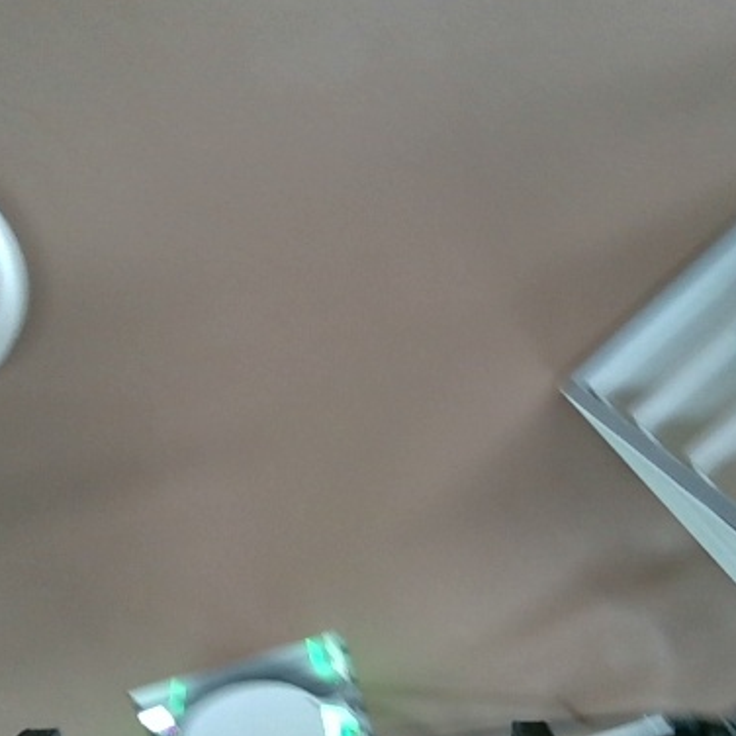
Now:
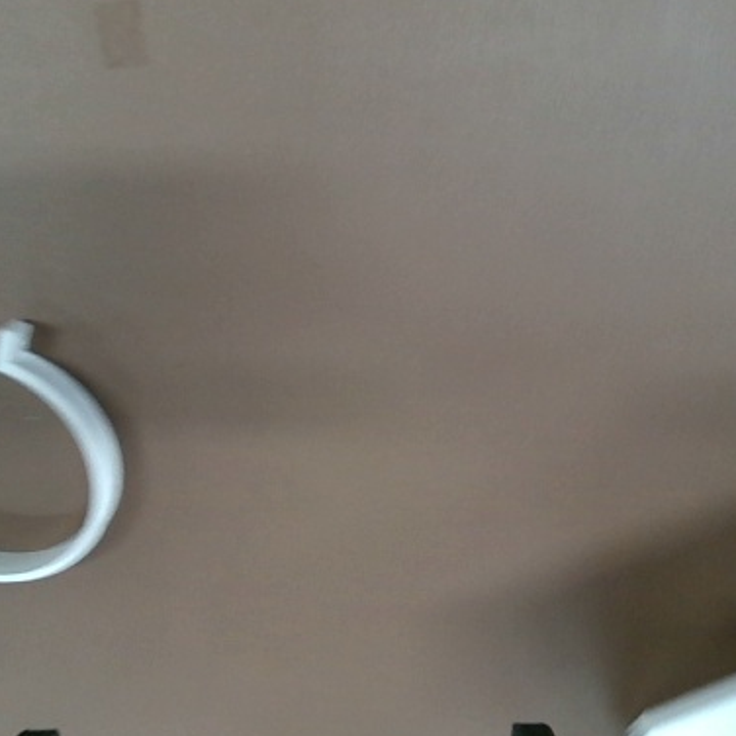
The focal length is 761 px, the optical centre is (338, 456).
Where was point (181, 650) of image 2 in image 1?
[131, 421]
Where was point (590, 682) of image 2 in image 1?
[510, 328]
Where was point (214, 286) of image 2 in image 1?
[31, 9]
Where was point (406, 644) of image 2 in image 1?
[335, 343]
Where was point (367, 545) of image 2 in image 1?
[265, 247]
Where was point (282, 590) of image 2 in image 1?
[204, 322]
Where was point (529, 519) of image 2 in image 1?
[402, 173]
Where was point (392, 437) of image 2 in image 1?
[250, 123]
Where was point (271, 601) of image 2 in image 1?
[197, 339]
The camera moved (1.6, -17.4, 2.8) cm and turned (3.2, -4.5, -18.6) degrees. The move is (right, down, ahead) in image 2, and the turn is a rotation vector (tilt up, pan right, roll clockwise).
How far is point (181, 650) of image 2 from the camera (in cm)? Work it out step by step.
Match in image 1: (131, 421)
Lens distortion: small
Corrected for the turn = (131, 421) rotated by (-3.2, 4.5, 18.6) degrees = (208, 410)
Disparity in y = 410 - 650 = -240 px
Pixels from centre = 410 - 456 = -46 px
Depth = (focal length · move down - pixels from centre · move ahead) / disparity = (761 · (-17.4) - (-46) · 2.8) / (-240) = (-13241.4 - (-128.8)) / (-240) = -13112.6 / (-240) = 54.6 cm
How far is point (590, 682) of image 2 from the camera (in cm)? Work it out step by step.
Match in image 1: (510, 328)
Lens distortion: small
Corrected for the turn = (510, 328) rotated by (-3.2, 4.5, 18.6) degrees = (598, 440)
Disparity in y = 440 - 682 = -242 px
Pixels from centre = 440 - 456 = -16 px
Depth = (focal length · move down - pixels from centre · move ahead) / disparity = (761 · (-17.4) - (-16) · 2.8) / (-242) = (-13241.4 - (-44.8)) / (-242) = -13196.6 / (-242) = 54.5 cm
